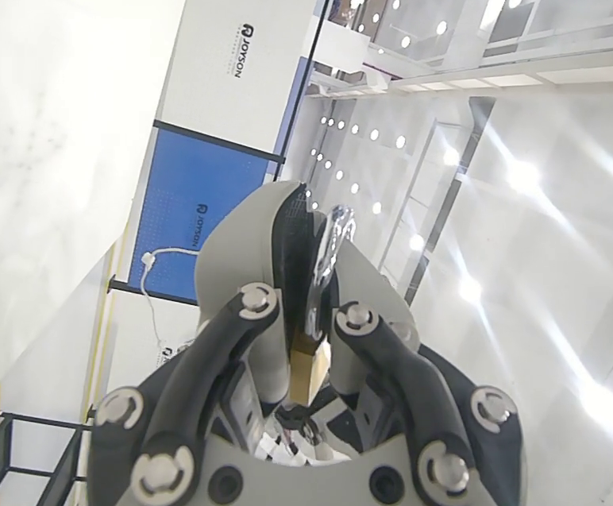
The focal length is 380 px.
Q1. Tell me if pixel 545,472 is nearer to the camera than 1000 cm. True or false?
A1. true

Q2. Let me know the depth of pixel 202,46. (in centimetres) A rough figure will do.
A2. 272 cm

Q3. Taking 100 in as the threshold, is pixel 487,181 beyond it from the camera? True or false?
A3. true

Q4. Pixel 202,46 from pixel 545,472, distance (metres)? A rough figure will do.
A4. 8.23 m

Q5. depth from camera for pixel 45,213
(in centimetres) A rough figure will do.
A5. 35 cm

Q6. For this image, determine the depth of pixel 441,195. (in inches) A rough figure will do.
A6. 348 in

